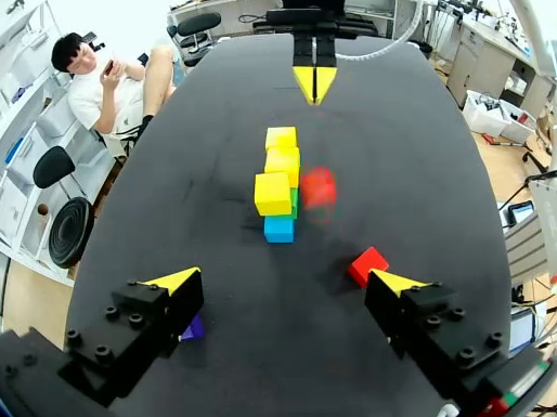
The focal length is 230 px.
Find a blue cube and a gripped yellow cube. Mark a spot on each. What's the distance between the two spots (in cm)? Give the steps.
Blue cube: pixel (279, 227), depth ≈ 24.5 cm
Gripped yellow cube: pixel (279, 135), depth ≈ 23.7 cm
Difference in the image plane ≈ 9.8 cm
Depth difference = 24.5 − 23.7 = 0.8 cm
Total distance = √(difference in the image plane² + depth difference²) = √(9.8² + 0.8²) = 9.8 cm
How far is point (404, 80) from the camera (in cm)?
43.7
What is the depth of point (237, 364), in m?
0.19
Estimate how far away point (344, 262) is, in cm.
24.7
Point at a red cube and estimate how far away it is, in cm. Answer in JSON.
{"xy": [371, 259], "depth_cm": 21.7}
